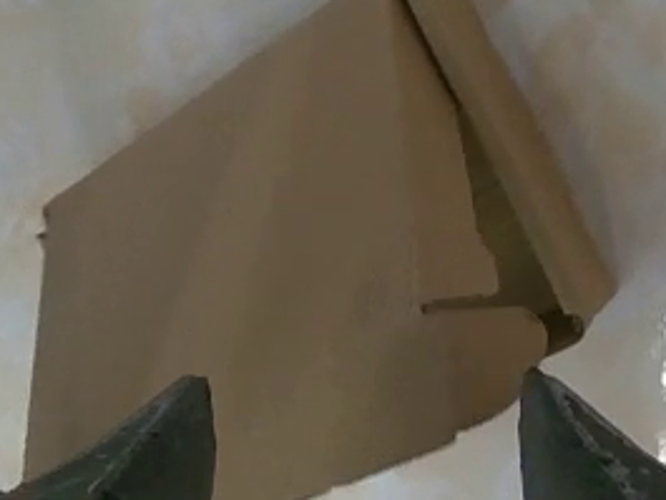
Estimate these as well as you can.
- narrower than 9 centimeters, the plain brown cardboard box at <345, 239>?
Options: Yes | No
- No
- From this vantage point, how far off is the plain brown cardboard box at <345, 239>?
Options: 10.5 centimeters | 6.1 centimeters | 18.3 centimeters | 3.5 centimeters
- 18.3 centimeters
